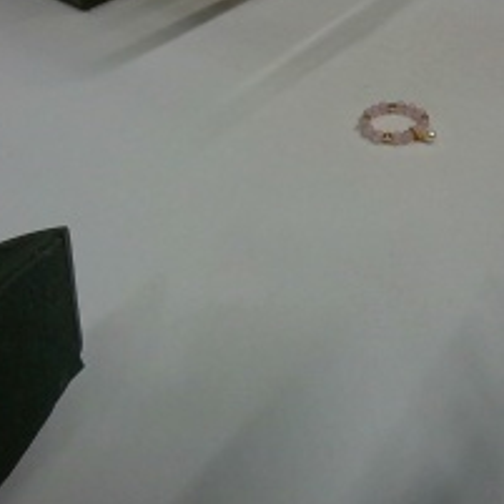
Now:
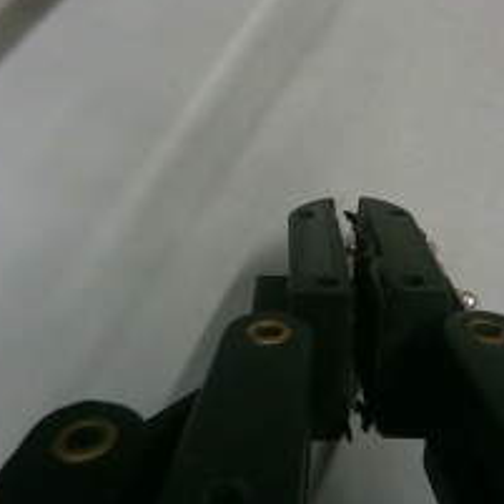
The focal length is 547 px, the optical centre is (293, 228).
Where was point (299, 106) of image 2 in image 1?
[351, 55]
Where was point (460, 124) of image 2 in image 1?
[435, 70]
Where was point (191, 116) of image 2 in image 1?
[296, 51]
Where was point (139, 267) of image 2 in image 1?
[263, 95]
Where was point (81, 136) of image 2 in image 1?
[240, 51]
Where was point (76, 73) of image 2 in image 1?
[240, 31]
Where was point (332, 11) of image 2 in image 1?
[375, 25]
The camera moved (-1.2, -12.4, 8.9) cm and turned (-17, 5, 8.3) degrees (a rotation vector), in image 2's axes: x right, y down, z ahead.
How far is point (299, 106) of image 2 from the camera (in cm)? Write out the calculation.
Match in image 1: (351, 55)
Lens distortion: small
Corrected for the turn = (351, 55) rotated by (17, -5, -8.3) degrees = (266, -151)
Parallax in y = -151 - 106 = -257 px
Pixels from centre = -151 - 228 = -379 px
Depth = (focal length * move down - pixels from centre * move ahead) / parallax = (547 * (-12.4) - (-379) * 8.9) / (-257) = (-6782.8 - (-3373.1)) / (-257) = -3409.7 / (-257) = 13.3 cm
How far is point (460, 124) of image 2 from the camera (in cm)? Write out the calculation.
Match in image 1: (435, 70)
Lens distortion: small
Corrected for the turn = (435, 70) rotated by (17, -5, -8.3) degrees = (362, -142)
Parallax in y = -142 - 124 = -266 px
Pixels from centre = -142 - 228 = -370 px
Depth = (focal length * move down - pixels from centre * move ahead) / parallax = (547 * (-12.4) - (-370) * 8.9) / (-266) = (-6782.8 - (-3293)) / (-266) = -3489.8 / (-266) = 13.1 cm
